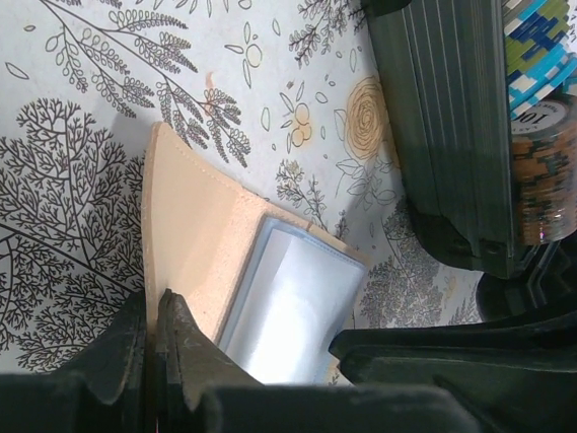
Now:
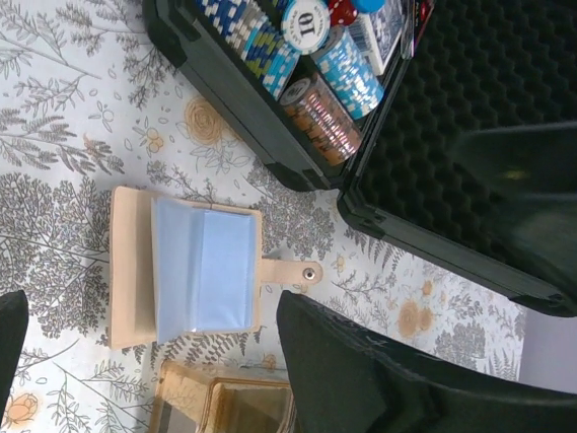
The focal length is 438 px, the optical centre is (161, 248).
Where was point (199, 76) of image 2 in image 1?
[410, 42]
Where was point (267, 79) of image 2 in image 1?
[521, 82]
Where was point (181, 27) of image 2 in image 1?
out of view
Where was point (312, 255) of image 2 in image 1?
hidden
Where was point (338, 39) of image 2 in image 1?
out of view
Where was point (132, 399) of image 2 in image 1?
out of view
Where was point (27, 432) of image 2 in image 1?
out of view
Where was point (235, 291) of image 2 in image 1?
hidden
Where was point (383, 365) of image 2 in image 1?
on the gripper
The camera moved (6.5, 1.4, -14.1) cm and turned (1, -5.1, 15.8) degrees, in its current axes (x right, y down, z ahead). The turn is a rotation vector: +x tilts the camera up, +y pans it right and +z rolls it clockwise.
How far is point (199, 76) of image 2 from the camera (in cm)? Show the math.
Match in image 1: (410, 42)
Lens distortion: small
Corrected for the turn = (410, 42) rotated by (-1, 5.1, -15.8) degrees = (392, -27)
Disparity in x = 392 - 199 = 193 px
Pixels from centre = 392 - 161 = 231 px
Depth = (focal length * move right - pixels from centre * move ahead) / disparity = (438 * 6.5 - 231 * (-14.1)) / 193 = (2847 - (-3257.1)) / 193 = 6104.1 / 193 = 31.6 cm
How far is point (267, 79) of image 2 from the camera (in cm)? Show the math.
Match in image 1: (521, 82)
Lens distortion: too large to triangulate
Estimated depth ~ 30.8 cm
